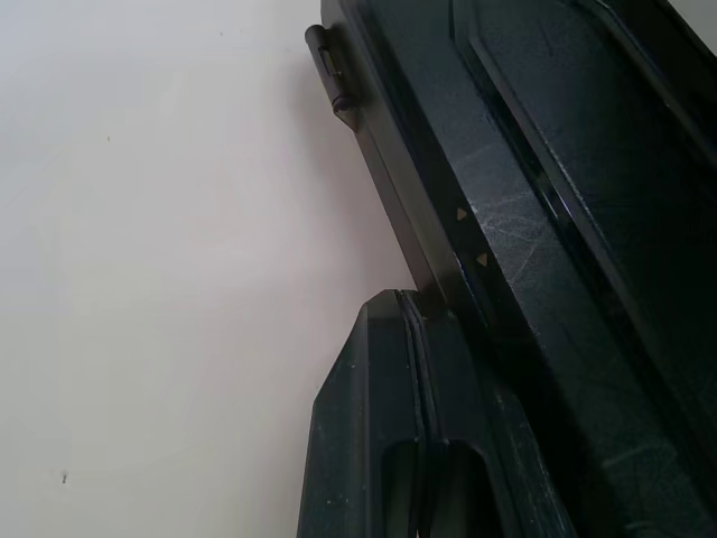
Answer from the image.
> Not the pixel distance, the real one: how far is the surface at (458, 213) from the surface at (689, 40)?
Going straight from the surface at (458, 213) to the surface at (689, 40) covers 6.3 centimeters.
> Compare the depth of the surface at (324, 22) and the surface at (689, 40). Which is farther?
Of the surface at (324, 22) and the surface at (689, 40), the camera is farther from the surface at (324, 22).
> What's the z-distance of the surface at (458, 213) from the camera?
The surface at (458, 213) is at a depth of 7.3 centimeters.
> Depth of the surface at (608, 433) from the viewer?
The camera is separated from the surface at (608, 433) by 6.0 centimeters.
> distance from the surface at (324, 22) to the surface at (489, 279)?
The straight-line distance between the surface at (324, 22) and the surface at (489, 279) is 8.4 centimeters.
> At what distance from the camera does the surface at (489, 279) appear?
The distance from the camera to the surface at (489, 279) is 6.9 centimeters.
> How far does the surface at (538, 116) lie from the point of view of this shot?
The depth of the surface at (538, 116) is 7.9 centimeters.
> i need the depth for the surface at (565, 361)
In camera coordinates, the surface at (565, 361) has a depth of 6.3 centimeters.
